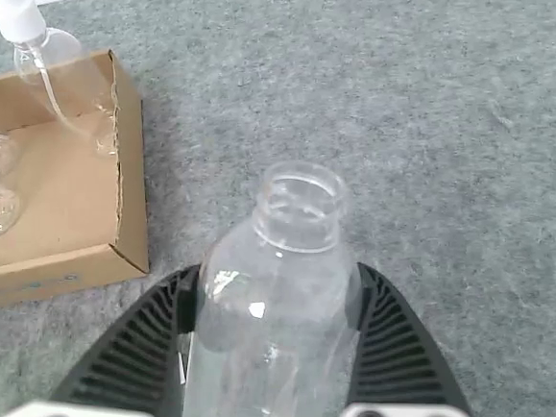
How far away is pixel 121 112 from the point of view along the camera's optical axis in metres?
0.30

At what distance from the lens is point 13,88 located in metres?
0.32

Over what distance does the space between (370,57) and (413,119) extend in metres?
0.07

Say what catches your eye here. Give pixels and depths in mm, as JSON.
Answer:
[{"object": "capped bottle", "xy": [57, 63], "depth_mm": 260}, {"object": "box wall", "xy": [57, 264], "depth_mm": 245}]

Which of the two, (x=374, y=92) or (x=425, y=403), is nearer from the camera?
(x=425, y=403)

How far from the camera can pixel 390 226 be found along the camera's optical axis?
28.4 centimetres

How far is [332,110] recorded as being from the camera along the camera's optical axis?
1.103 ft

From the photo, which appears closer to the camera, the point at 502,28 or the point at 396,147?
the point at 396,147

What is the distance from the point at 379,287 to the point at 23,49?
236mm

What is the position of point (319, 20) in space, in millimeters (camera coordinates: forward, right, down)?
(387, 37, -168)

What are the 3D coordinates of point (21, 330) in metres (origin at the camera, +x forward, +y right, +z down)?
(0.284, -0.168, 0.080)

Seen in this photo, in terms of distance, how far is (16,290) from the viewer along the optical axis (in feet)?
0.88

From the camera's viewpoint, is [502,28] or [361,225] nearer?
[361,225]

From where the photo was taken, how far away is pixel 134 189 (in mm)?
295

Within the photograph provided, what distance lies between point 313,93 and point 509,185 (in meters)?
0.16

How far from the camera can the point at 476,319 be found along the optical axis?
249mm

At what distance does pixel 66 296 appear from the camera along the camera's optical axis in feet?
0.96

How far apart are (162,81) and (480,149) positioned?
26.3cm
